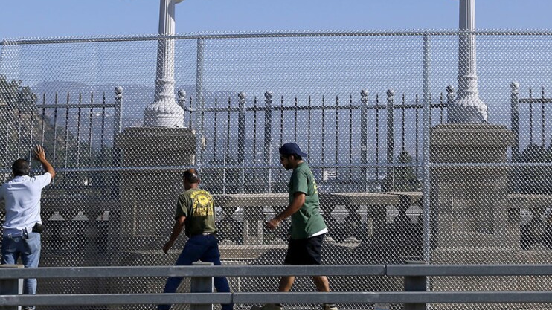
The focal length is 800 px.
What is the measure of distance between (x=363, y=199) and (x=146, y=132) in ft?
8.21

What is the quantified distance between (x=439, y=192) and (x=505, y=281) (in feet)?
4.94

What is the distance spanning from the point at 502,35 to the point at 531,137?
1176 mm

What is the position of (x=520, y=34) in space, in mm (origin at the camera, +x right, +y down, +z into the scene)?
(2620, -1291, 8501)

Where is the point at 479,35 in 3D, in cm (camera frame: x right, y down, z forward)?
(222, -131, 866)

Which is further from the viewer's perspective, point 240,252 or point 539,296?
point 240,252

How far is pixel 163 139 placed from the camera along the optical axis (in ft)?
29.2

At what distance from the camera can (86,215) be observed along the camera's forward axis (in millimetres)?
9146

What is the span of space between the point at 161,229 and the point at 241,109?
1609mm

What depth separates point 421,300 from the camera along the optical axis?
7.75 metres

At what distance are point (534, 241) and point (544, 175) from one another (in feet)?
2.66

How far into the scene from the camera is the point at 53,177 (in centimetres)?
896

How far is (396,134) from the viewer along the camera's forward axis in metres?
8.73

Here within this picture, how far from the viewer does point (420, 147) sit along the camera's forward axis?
28.3 ft

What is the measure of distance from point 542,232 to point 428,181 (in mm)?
1512

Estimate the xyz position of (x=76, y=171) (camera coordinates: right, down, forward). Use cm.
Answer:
(-221, 18, 894)

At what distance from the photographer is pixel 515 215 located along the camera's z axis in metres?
8.84

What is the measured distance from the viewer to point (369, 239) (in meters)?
8.79

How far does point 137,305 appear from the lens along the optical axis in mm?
8883
